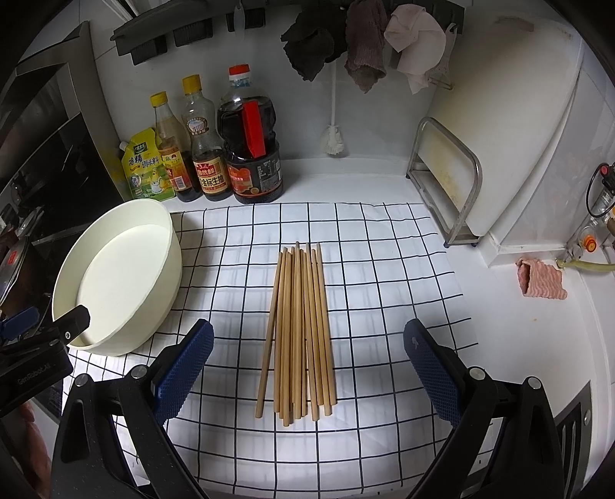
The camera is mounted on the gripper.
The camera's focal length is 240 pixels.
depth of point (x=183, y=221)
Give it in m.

The z-distance from the camera to point (x=183, y=221) is 0.390 m.

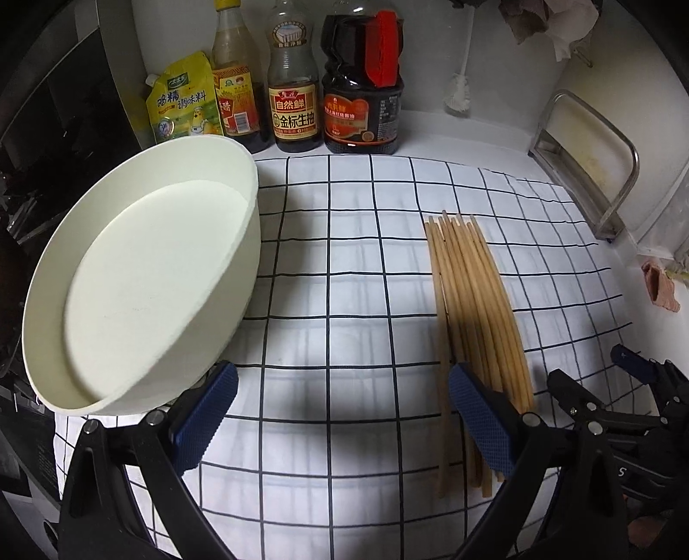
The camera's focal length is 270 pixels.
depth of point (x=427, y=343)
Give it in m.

The z-distance from the camera to point (x=427, y=343) is 0.189 m.

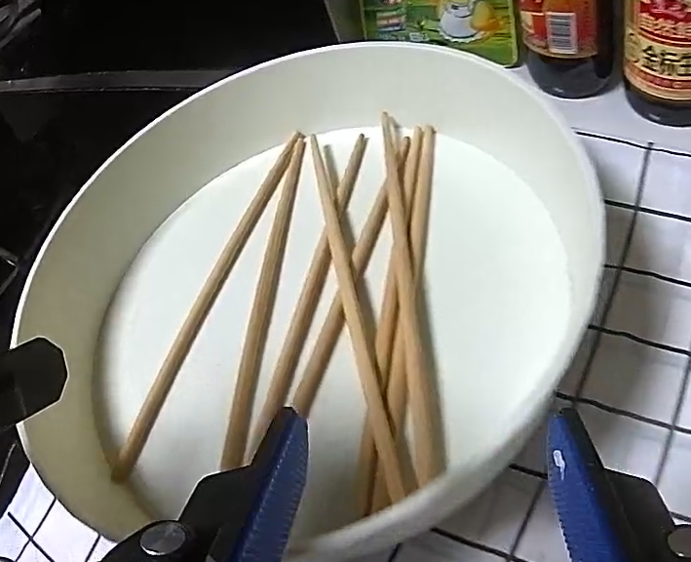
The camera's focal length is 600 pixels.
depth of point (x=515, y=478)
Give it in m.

The z-distance from the camera to point (x=515, y=478) is 0.238 m.

